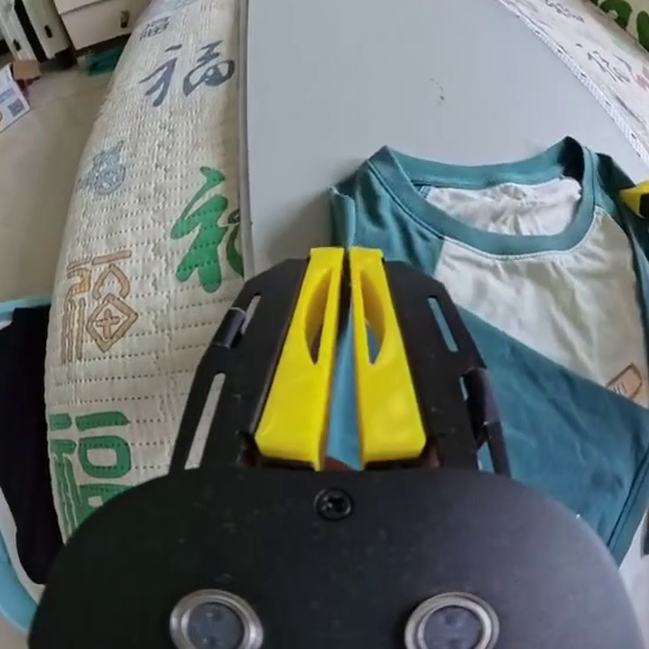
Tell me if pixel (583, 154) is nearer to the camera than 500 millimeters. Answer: yep
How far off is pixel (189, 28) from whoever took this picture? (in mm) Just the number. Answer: 289
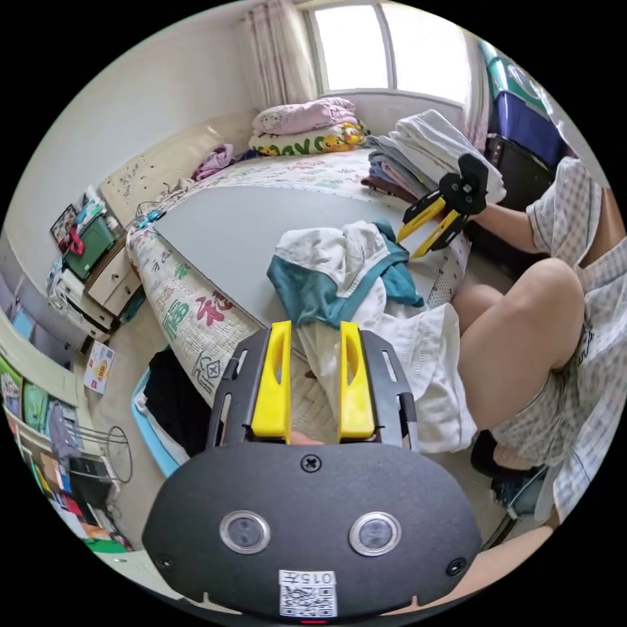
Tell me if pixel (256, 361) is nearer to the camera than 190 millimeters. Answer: yep
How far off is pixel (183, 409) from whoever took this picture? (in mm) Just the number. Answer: 401
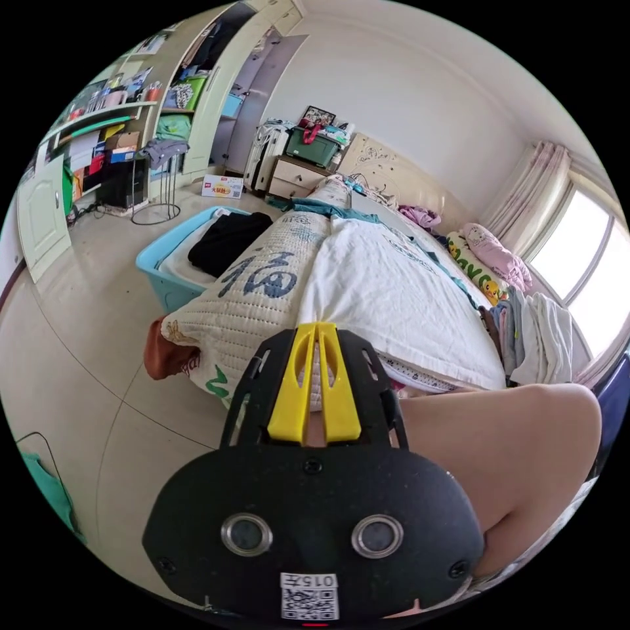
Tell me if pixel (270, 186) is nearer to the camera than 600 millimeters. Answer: nope
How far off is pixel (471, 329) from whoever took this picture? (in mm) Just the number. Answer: 349
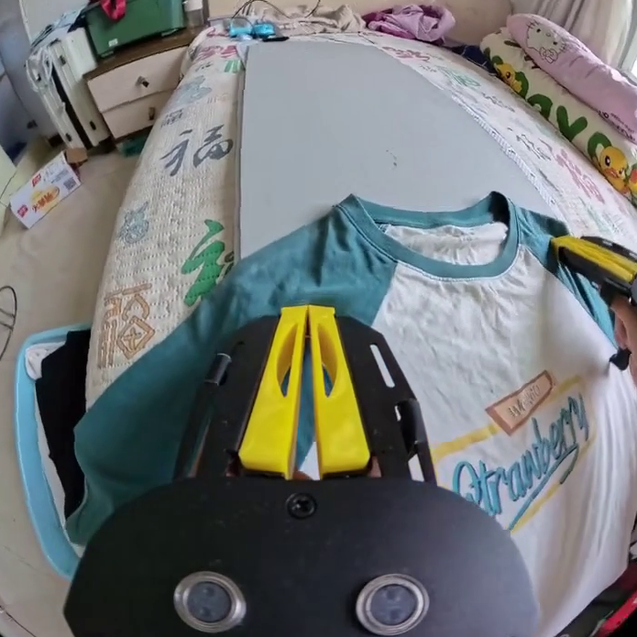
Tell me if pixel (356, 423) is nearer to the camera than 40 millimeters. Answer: nope
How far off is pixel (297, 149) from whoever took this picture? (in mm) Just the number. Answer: 261
